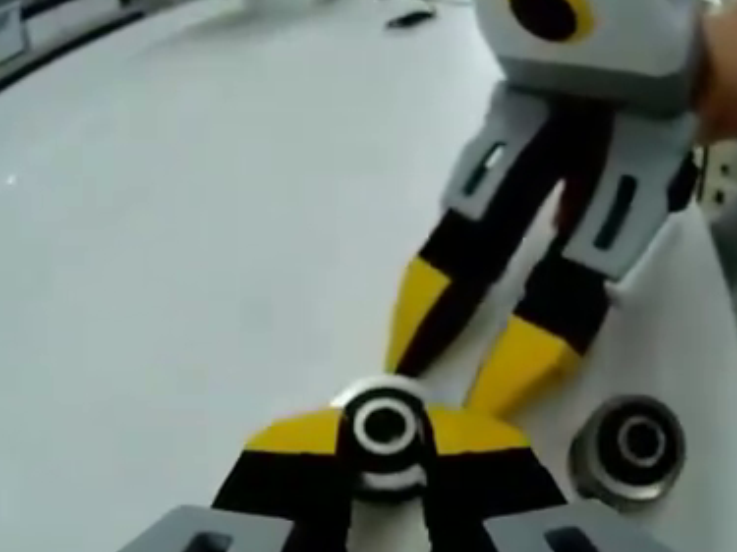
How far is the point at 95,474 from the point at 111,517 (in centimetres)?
2.0

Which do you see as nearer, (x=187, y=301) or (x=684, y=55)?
(x=684, y=55)

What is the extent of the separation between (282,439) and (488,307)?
4.60 inches

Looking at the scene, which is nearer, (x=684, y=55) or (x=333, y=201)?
(x=684, y=55)

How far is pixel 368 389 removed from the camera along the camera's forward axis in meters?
0.136

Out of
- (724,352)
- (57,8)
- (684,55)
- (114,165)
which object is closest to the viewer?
(684,55)

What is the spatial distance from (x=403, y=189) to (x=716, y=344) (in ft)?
0.641

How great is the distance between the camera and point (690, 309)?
6.49 inches

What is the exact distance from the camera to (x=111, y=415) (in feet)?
0.476

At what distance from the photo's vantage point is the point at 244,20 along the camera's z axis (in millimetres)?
660

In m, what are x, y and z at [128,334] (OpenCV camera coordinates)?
(-0.113, 0.031, 0.175)

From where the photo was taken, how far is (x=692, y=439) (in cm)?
12.2

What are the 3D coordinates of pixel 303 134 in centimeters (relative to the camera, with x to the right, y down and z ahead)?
(-4.9, -10.5, 29.8)

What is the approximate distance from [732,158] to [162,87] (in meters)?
2.590

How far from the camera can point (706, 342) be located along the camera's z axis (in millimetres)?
150

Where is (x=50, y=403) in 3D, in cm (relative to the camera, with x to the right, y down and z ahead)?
(-14.5, 6.5, 14.5)

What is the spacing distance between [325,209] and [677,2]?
19.8 centimetres

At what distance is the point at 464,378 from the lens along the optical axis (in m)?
0.157

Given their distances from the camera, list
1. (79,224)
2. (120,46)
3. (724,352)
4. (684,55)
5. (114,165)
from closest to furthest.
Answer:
(684,55), (724,352), (79,224), (114,165), (120,46)

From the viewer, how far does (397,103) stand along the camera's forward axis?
329 mm

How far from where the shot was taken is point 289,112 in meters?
0.328

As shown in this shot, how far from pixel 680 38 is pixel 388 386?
0.144 metres

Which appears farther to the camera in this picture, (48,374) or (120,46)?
(120,46)
